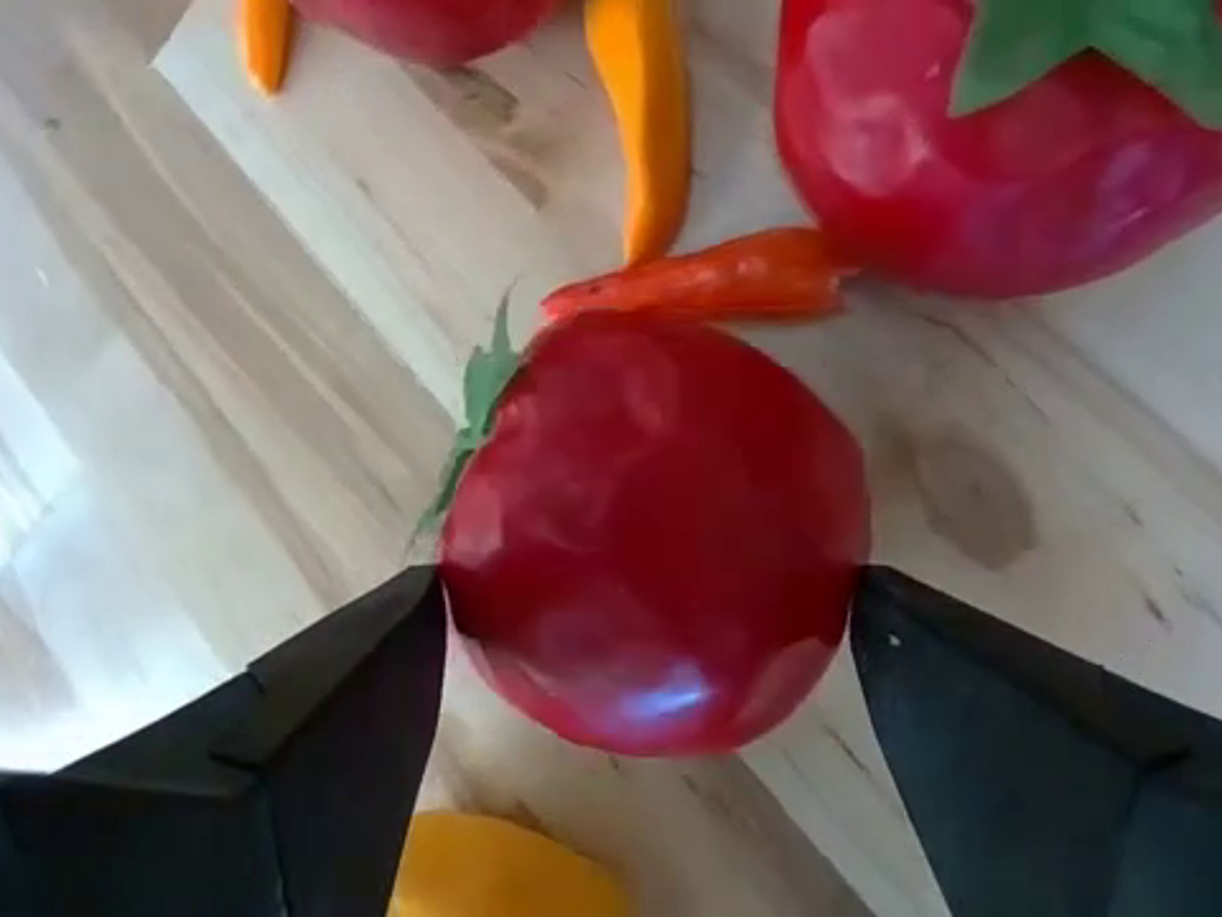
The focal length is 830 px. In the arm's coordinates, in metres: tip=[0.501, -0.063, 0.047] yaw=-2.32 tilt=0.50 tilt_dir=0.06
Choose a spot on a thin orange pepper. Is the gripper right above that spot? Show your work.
Thin orange pepper: pixel (767, 278)
Where the gripper would land: (659, 609)
Offset right in the picture ≈ 0.008 m
Offset up in the picture ≈ 0.051 m
Picture right, in the arm's axes = (cos(yaw), sin(yaw)) = (cos(-2.32), sin(-2.32)) = (-0.681, -0.732)
Picture up, in the arm's axes = (-sin(yaw), cos(yaw)) = (0.732, -0.681)
Move = offset right × picture right + offset up × picture up = 0.008 × (-0.681, -0.732) + 0.051 × (0.732, -0.681) = (0.032, -0.041) m
Goal = tip + move = (0.501, -0.063) + (0.032, -0.041) = (0.533, -0.104) m
Distance to move = √(0.032² + (-0.041)²) = 0.052 m
Lined up (within 0.02 m)? 0.052 ≥ 0.02, so no
